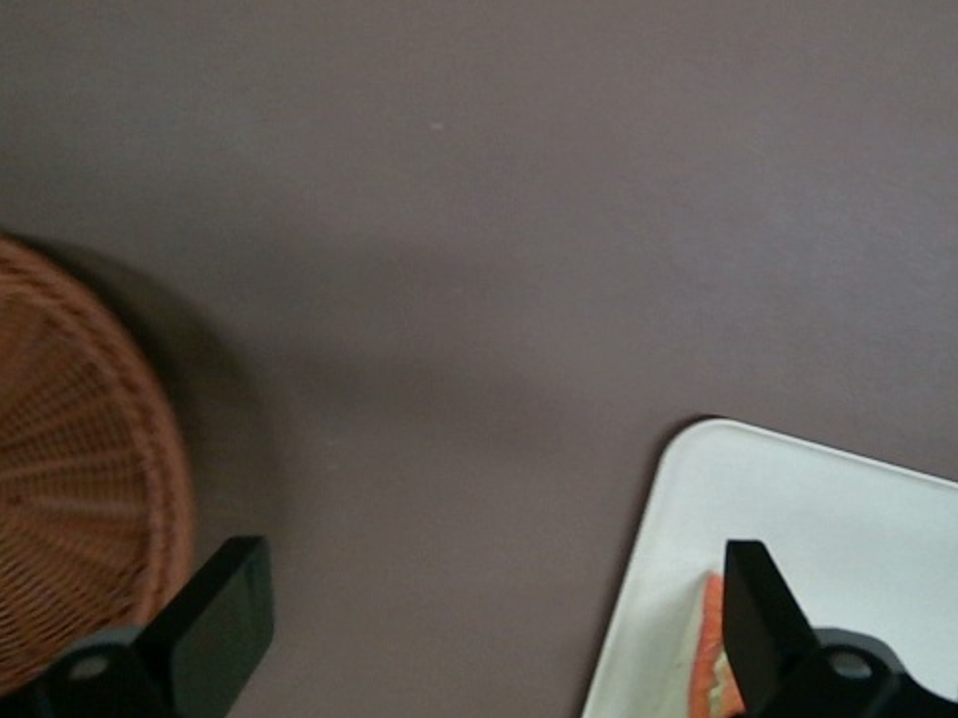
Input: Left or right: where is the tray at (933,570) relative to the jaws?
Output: right
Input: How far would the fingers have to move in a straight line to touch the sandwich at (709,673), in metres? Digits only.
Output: 0.273
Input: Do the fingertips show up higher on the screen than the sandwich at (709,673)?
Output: yes
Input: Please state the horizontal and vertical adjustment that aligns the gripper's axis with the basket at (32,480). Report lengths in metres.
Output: left 0.267 and down 0.082
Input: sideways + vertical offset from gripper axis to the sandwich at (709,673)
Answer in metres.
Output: right 0.088 and down 0.169
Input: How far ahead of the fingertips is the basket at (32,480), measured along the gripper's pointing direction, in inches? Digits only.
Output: 9.2
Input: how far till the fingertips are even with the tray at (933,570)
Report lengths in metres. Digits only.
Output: 0.257
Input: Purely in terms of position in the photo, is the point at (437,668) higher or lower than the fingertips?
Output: lower
